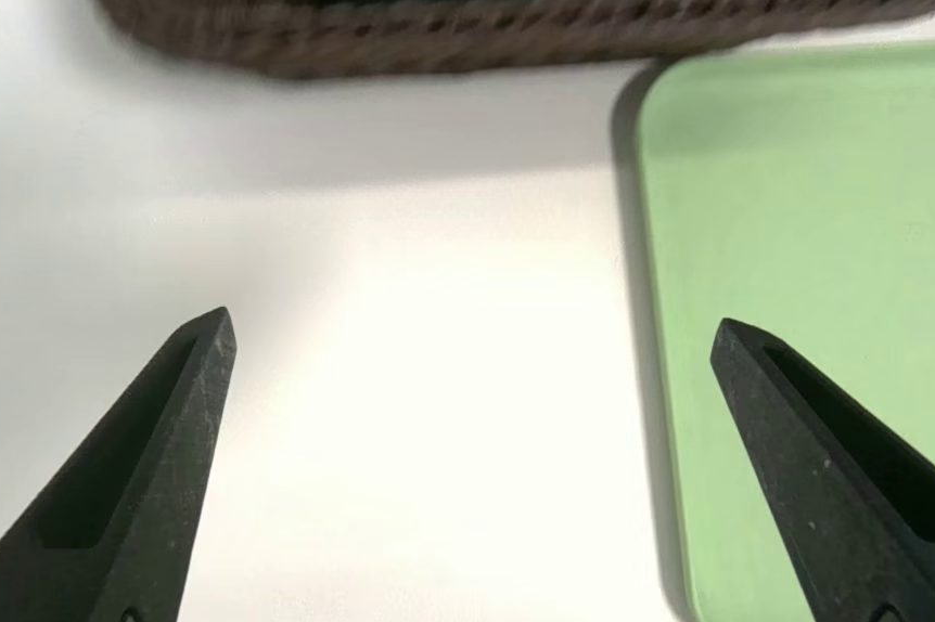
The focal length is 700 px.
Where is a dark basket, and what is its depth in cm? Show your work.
Location: (227, 14)
Opposite edges: (113, 21), (889, 21)
Span in pixels = 889 - 113 = 776 px
Real span ~ 26.1 cm
Distance from the camera = focal length * real span / span in pixels = 700 * 26.1 / 776 = 23.5 cm
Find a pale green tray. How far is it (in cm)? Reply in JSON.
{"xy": [878, 179], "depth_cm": 32.3}
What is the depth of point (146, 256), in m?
0.311
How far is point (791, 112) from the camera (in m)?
0.324
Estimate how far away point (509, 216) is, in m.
0.318
